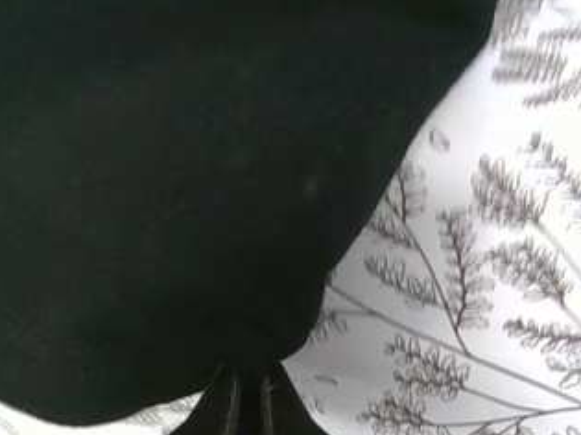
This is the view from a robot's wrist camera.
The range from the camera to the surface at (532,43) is 12.8 cm.
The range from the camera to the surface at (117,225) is 14.7 cm.
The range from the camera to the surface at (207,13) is 13.2 cm.
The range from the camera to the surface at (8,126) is 14.7 cm.
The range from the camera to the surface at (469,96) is 13.4 cm.
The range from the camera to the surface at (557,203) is 13.7 cm.
